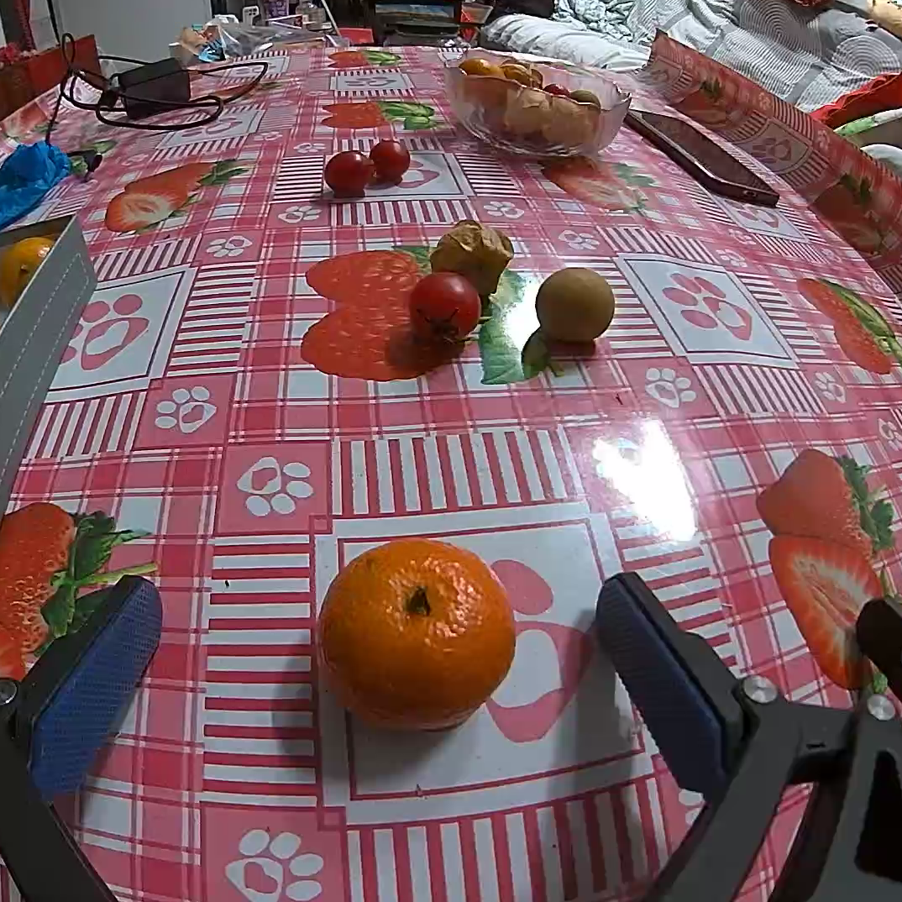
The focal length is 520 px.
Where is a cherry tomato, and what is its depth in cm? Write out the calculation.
Pixel: (443, 301)
Endpoints: (409, 306), (480, 306)
Apparent span = 480 - 409 = 71 px
Physical span ≈ 2.2 cm
Depth = focal length * physical span / apparent span = 520 * 2.2 / 71 = 16.1 cm
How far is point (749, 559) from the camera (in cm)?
11.3
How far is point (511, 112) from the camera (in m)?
0.250
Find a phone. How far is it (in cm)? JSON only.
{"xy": [672, 135], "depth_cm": 32.1}
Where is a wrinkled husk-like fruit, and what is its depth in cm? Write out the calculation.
Pixel: (471, 249)
Endpoints: (442, 237), (502, 270)
Apparent span = sqrt((502 - 442)^2 + (270 - 237)^2) = 68 px
Physical span ≈ 2.3 cm
Depth = focal length * physical span / apparent span = 520 * 2.3 / 68 = 17.6 cm
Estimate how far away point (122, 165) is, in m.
0.291
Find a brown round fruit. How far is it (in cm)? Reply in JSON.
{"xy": [574, 301], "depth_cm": 15.2}
